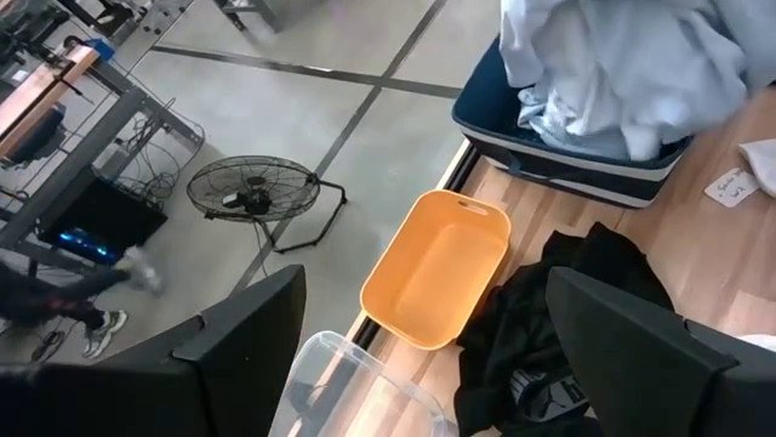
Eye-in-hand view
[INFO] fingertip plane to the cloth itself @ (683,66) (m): 0.272
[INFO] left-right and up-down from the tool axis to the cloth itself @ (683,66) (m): right: 0.246, up: 0.068
